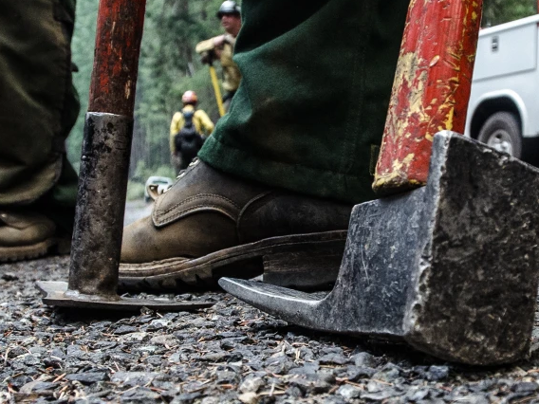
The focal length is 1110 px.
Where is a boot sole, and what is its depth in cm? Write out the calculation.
Position in the image: (246, 265)
Edge pixels: (119, 278), (343, 253)
Apparent size = sqrt((343 - 119)**2 + (278 - 253)**2) = 225 px
Real size ~ 25.0 cm
Depth = focal length * real size / apparent size = 1110 * 25.0 / 225 = 123.3 cm
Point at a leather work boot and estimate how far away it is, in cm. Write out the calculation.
Position in the image: (232, 235)
Edge pixels: (122, 239), (344, 231)
Apparent size = sqrt((344 - 122)**2 + (239 - 231)**2) = 222 px
Real size ~ 24.8 cm
Depth = focal length * real size / apparent size = 1110 * 24.8 / 222 = 124.0 cm
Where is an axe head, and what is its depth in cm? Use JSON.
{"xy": [436, 260], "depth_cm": 85.2}
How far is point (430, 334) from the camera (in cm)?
85.3
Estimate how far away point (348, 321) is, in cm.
93.1
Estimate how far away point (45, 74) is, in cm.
179.4
